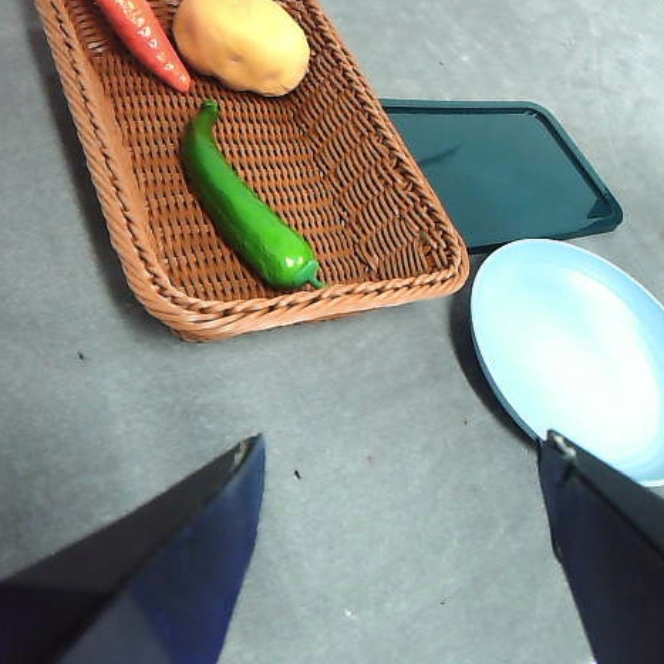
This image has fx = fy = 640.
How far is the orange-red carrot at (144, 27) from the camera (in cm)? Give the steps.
Real span ≈ 2.6 cm
Opposite edges: (123, 43), (156, 18)
Apparent span = √((156 - 123)² + (43 - 18)²) = 41 px
Depth = focal length · real span / apparent span = 640 · 2.6 / 41 = 40.6 cm
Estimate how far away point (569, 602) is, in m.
0.357
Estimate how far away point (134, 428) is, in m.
0.312
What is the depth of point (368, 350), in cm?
39.7
